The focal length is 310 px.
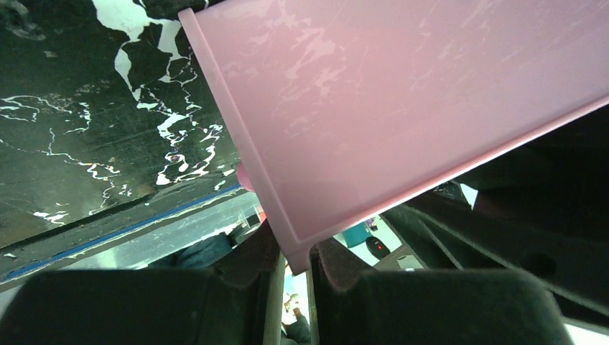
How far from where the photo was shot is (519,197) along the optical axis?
145mm

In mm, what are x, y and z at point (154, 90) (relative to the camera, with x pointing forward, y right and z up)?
(113, -53, 31)

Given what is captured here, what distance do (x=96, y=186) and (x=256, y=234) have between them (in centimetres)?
11.8

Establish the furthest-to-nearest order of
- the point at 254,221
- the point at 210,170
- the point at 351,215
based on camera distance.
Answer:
the point at 254,221 > the point at 210,170 > the point at 351,215

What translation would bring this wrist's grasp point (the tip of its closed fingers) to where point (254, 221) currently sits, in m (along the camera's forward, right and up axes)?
(0.673, -0.115, -0.104)

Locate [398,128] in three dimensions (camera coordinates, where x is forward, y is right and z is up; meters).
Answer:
(0.079, 0.025, 0.012)

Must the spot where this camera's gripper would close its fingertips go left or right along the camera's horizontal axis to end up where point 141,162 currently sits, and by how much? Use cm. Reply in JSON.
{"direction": "left", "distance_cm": 8.3}

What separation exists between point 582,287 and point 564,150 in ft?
0.162

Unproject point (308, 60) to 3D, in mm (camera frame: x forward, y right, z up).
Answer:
(82, 3, 31)

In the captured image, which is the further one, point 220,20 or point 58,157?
point 58,157

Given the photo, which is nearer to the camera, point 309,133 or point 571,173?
point 309,133

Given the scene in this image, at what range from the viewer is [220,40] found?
0.272 ft

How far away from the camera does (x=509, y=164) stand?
0.448ft

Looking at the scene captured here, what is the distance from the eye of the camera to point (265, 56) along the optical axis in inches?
3.24

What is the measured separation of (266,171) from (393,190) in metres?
0.032

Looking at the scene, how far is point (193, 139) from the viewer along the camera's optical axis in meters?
0.171

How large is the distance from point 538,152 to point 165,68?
143mm

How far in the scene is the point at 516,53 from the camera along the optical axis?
0.271 feet

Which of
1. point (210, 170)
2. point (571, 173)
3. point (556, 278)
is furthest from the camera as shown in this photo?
point (210, 170)

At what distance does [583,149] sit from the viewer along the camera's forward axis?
10.8 centimetres

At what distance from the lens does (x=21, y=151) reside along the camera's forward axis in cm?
11.0

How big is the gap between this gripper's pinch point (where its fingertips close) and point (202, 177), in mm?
134

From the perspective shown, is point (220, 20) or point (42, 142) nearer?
point (220, 20)

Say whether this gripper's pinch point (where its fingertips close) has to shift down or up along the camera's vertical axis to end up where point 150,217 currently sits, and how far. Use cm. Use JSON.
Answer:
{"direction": "down", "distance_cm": 2.4}

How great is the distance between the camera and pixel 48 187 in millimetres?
146

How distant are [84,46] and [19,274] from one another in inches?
12.08
